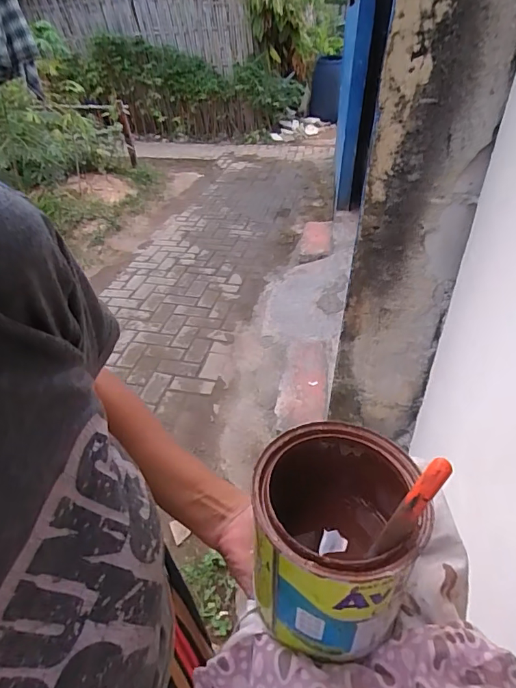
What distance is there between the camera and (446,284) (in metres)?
1.157

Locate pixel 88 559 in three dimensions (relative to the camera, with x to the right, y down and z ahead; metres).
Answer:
(-0.083, 0.105, 0.223)

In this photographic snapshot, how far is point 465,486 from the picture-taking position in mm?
1313

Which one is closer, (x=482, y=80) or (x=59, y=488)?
(x=59, y=488)

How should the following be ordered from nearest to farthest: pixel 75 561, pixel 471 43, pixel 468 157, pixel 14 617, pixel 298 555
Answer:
pixel 14 617, pixel 75 561, pixel 298 555, pixel 471 43, pixel 468 157

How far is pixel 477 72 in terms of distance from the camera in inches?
33.50

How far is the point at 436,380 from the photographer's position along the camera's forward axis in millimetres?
1290

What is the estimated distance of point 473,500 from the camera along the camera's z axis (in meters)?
1.296

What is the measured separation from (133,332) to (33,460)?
2389 millimetres

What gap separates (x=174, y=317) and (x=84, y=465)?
2.477 meters

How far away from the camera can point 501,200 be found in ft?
3.387

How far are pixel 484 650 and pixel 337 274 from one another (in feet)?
8.165

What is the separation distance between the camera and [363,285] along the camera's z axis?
3.940 ft

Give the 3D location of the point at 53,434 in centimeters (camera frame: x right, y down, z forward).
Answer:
(-9.2, 4.0, 20.0)

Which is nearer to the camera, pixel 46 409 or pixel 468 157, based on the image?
pixel 46 409

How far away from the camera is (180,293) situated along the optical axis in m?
2.923

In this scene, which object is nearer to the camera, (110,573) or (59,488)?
(59,488)

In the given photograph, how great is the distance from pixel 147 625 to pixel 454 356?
1.157 metres

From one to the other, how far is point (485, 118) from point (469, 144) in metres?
0.053

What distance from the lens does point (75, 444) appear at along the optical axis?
21.2 centimetres

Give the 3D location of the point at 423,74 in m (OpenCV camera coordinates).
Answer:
(0.318, -0.521, 0.875)

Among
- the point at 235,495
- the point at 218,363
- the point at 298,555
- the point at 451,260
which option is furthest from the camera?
the point at 218,363

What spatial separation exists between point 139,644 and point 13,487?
13.3cm
